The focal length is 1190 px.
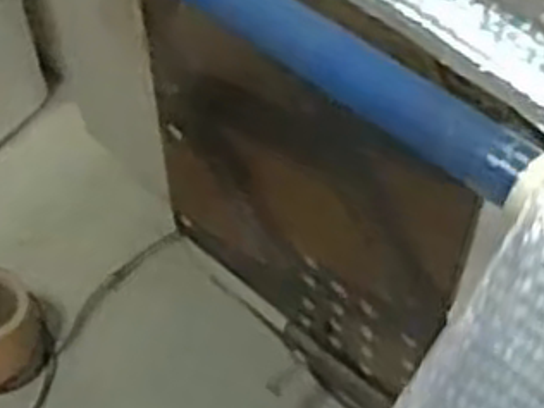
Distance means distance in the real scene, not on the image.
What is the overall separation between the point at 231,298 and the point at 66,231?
11.69 inches

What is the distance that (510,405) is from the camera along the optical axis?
60.3 centimetres

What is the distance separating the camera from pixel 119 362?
4.689 feet

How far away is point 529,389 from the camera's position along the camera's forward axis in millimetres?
600

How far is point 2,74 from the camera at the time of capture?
5.098 feet

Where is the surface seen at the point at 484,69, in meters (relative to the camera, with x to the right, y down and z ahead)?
(0.135, -0.086, 0.763)

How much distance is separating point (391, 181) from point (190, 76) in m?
0.259

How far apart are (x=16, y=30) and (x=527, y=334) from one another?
107.8cm

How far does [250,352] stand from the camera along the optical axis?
4.493 ft

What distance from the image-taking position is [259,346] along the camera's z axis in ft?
4.493

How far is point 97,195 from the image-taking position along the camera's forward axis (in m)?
1.562

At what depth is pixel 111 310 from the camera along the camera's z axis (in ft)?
4.939

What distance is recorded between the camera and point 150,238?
1.550 meters

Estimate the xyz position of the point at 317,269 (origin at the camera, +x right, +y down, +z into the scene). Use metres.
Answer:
(0.044, 0.063, 1.162)

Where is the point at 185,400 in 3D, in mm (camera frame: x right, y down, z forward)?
(-100, 226, 1373)
